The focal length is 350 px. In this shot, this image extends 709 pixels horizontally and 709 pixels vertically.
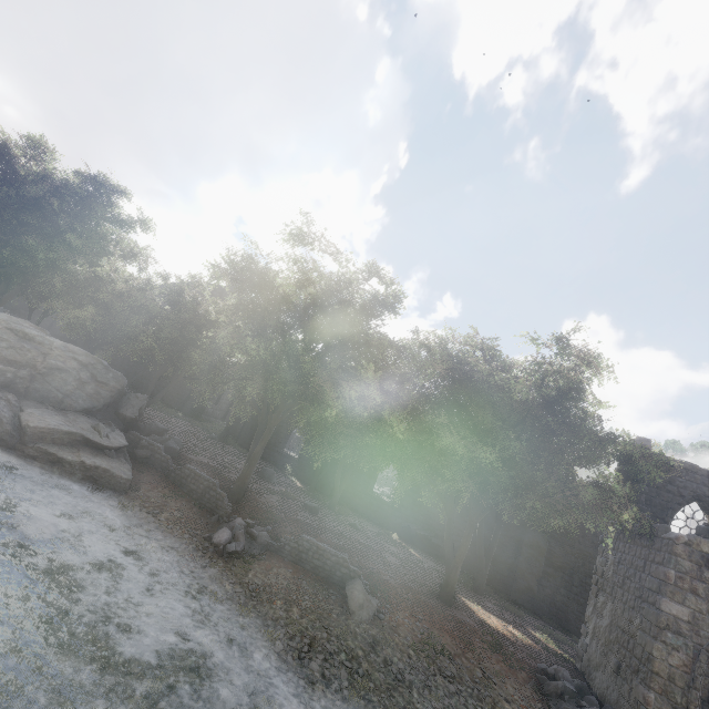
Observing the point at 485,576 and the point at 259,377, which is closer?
the point at 259,377

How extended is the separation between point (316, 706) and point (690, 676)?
10.6 meters

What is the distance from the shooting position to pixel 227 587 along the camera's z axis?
1020 cm

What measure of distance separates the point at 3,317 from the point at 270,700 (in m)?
16.7

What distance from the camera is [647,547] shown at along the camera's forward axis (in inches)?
489

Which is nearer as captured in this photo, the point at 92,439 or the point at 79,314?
the point at 92,439

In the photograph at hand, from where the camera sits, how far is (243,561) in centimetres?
1156

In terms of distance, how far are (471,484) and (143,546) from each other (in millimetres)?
11568

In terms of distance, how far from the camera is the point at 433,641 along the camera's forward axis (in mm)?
11172

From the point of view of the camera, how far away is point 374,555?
1628cm

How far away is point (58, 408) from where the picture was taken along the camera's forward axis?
1419 centimetres

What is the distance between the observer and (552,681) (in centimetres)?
1147

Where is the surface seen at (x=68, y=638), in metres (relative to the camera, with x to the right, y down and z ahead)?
(-5.76, 5.72, 7.13)

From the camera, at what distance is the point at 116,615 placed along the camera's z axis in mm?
8055

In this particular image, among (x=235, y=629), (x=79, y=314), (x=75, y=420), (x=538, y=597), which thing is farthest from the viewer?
(x=538, y=597)

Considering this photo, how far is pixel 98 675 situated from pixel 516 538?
78.8 feet

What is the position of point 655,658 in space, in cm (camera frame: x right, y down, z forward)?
(875, 885, 1031)

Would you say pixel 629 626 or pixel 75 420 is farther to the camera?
pixel 75 420

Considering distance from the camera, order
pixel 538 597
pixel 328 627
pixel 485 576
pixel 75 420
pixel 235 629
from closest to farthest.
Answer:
pixel 235 629, pixel 328 627, pixel 75 420, pixel 485 576, pixel 538 597

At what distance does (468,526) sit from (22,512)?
49.8ft

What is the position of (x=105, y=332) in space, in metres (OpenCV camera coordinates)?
(-13.92, -1.21, 19.84)

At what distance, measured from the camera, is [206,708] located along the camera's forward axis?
22.5ft

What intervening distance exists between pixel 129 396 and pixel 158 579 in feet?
35.4
